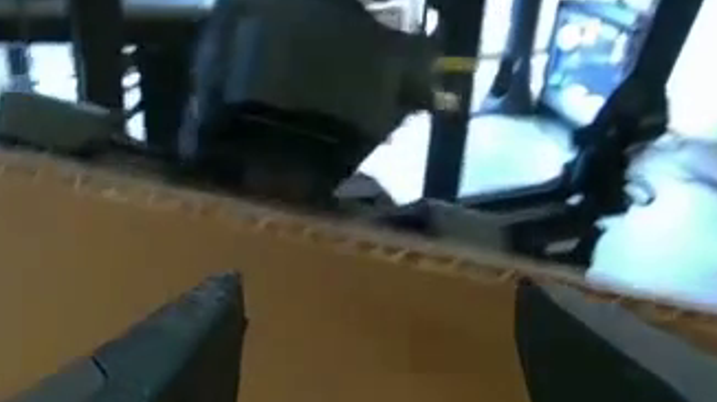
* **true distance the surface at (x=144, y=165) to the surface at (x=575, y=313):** 170 mm
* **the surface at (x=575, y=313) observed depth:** 88 mm
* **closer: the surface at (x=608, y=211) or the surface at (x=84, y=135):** the surface at (x=84, y=135)
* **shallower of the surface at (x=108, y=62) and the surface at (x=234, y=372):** the surface at (x=234, y=372)
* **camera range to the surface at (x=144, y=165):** 226 mm
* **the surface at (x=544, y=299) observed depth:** 94 mm
